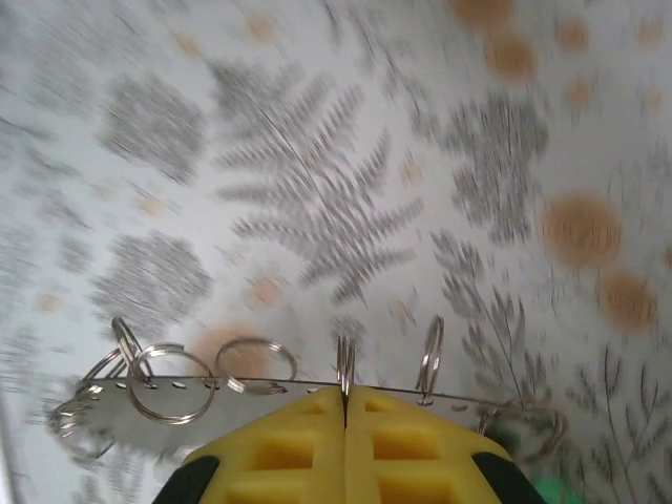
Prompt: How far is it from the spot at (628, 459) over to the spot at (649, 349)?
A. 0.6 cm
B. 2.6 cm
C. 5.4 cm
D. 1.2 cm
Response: C.

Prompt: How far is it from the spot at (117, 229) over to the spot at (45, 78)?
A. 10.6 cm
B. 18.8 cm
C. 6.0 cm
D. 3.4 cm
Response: A.

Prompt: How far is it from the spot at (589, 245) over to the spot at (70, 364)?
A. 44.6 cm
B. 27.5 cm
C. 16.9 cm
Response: B.

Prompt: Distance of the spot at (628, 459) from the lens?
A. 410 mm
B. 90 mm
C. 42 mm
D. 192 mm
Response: D.

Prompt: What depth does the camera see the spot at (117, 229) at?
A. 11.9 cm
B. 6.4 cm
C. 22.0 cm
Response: C.

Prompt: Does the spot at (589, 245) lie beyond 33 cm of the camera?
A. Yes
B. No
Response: B.

